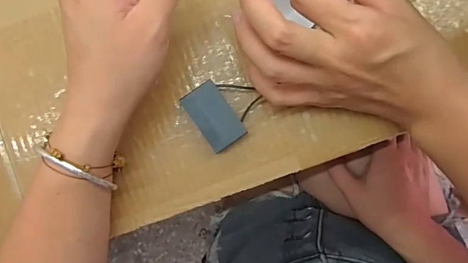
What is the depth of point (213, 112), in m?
0.255
